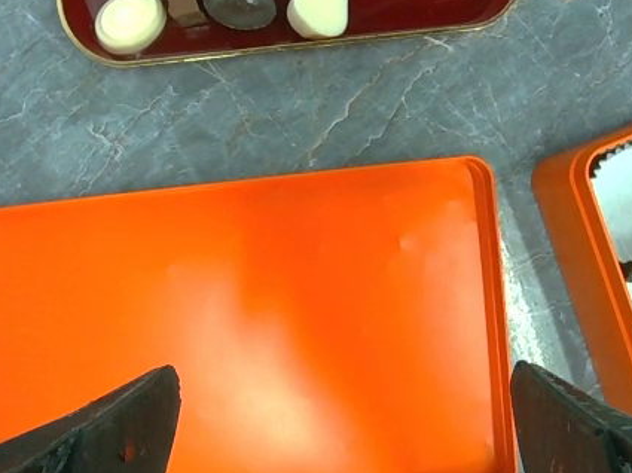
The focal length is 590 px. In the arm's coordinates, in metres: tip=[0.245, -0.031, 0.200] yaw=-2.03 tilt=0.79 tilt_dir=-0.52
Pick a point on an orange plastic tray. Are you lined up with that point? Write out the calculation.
Orange plastic tray: at (323, 307)
Going straight down, the gripper lands at: (326, 305)
Gap right in the picture ≈ -0.002 m
Gap up in the picture ≈ -0.001 m
Picture right, in the arm's axes = (cos(yaw), sin(yaw)) = (cos(-2.03), sin(-2.03)) = (-0.443, -0.896)
Picture up, in the arm's axes = (-sin(yaw), cos(yaw)) = (0.896, -0.443)
Move = gap right * picture right + gap up * picture up = -0.002 * (-0.443, -0.896) + (-0.001) * (0.896, -0.443) = (0.000, 0.002) m
New position = tip + move = (0.245, -0.031) + (0.000, 0.002) = (0.245, -0.029) m
Distance to move = sqrt(0.000^2 + 0.002^2) = 0.002 m
Lined up (within 0.02 m)? 0.002 < 0.02, so yes
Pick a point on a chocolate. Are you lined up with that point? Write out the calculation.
Chocolate: at (185, 11)
Going straight down, the gripper lands at: (326, 305)
Gap right in the picture ≈ -0.072 m
Gap up in the picture ≈ 0.152 m
Picture right, in the arm's axes = (cos(yaw), sin(yaw)) = (cos(-2.03), sin(-2.03)) = (-0.443, -0.896)
Picture up, in the arm's axes = (-sin(yaw), cos(yaw)) = (0.896, -0.443)
Move = gap right * picture right + gap up * picture up = -0.072 * (-0.443, -0.896) + 0.152 * (0.896, -0.443) = (0.168, -0.003) m
New position = tip + move = (0.245, -0.031) + (0.168, -0.003) = (0.413, -0.034) m
Distance to move = sqrt(0.168^2 + (-0.003)^2) = 0.168 m
Lined up (within 0.02 m)? 0.168 >= 0.02, so no
